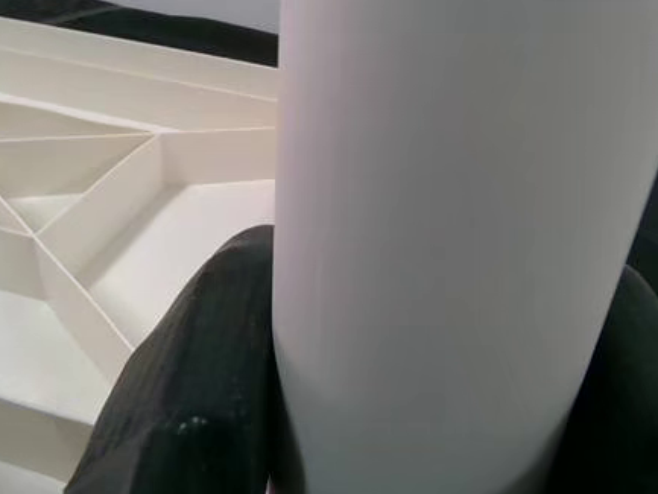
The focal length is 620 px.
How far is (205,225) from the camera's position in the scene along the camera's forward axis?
12.07 inches

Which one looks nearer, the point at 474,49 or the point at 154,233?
the point at 474,49

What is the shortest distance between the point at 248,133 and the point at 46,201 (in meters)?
0.11

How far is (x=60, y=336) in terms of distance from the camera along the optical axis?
0.756 ft

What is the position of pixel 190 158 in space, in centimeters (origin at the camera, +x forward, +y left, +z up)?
(33.3, 7.6, 4.8)

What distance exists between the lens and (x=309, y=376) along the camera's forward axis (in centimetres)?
6.2

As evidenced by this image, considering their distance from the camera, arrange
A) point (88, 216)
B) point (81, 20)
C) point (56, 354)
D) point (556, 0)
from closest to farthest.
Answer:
point (556, 0) → point (56, 354) → point (88, 216) → point (81, 20)

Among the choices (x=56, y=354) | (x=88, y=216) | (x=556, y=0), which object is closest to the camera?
(x=556, y=0)

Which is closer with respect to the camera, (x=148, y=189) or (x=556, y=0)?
(x=556, y=0)

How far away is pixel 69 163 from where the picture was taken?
12.64 inches

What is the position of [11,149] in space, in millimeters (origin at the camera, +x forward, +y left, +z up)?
(311, 161, 50)

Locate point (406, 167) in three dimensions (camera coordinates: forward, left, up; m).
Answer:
(0.052, -0.007, 0.007)

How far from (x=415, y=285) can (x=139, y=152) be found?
28.8cm

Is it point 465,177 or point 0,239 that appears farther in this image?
point 0,239

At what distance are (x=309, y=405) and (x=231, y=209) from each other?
26.4 centimetres

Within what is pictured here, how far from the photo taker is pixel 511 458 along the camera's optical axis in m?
0.06

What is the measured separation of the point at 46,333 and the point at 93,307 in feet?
0.07

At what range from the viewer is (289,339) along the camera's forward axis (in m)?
0.06

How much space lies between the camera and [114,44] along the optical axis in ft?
1.36

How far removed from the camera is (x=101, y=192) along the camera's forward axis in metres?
0.29

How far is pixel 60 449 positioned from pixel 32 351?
51 millimetres

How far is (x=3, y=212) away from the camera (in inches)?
10.52
